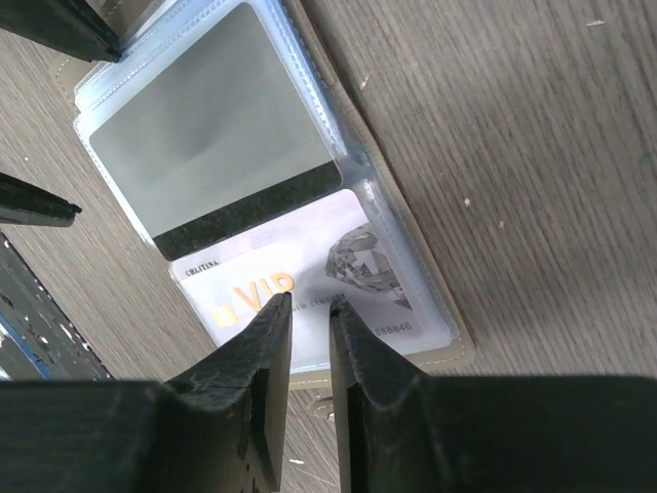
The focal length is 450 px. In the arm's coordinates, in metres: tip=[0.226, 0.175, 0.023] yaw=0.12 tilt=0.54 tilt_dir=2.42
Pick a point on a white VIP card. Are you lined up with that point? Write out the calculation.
White VIP card: at (312, 256)
Where the gripper would land: (312, 300)
Gap right in the picture ≈ 0.001 m
Gap up in the picture ≈ 0.018 m
Picture right, in the arm's axes = (cos(yaw), sin(yaw)) = (cos(0.12), sin(0.12)) = (0.993, 0.120)
Picture up, in the arm's axes = (-sin(yaw), cos(yaw)) = (-0.120, 0.993)
Move = gap right · picture right + gap up · picture up = 0.001 · (0.993, 0.120) + 0.018 · (-0.120, 0.993) = (-0.001, 0.018) m
Target = tip + move = (0.226, 0.175) + (-0.001, 0.018) = (0.225, 0.193) m
Length of the move = √((-0.001)² + 0.018²) = 0.018 m
Lined up (within 0.02 m)? 0.018 < 0.02, so yes
